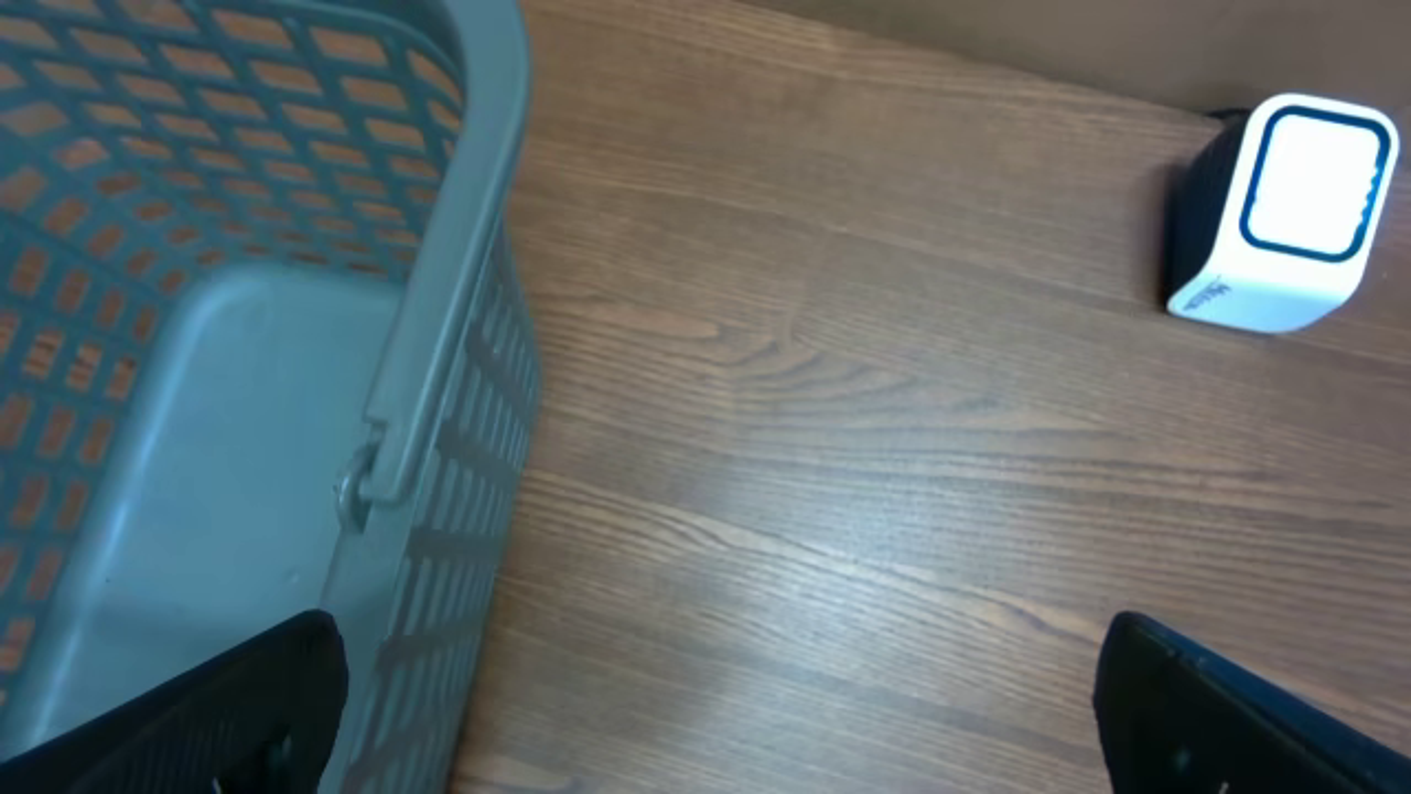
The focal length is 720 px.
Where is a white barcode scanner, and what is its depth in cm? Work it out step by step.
Pixel: (1282, 197)
Edges: (1252, 330), (1304, 95)
Apparent size = sqrt((1304 - 1252)^2 + (330 - 95)^2) = 241 px
Actual size: about 14.3 cm
Distance = focal length * actual size / apparent size = 720 * 14.3 / 241 = 42.7 cm
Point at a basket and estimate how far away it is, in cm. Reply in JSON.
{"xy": [272, 360], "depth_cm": 45.5}
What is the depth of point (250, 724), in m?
0.077
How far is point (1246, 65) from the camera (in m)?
0.480
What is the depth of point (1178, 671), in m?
0.074
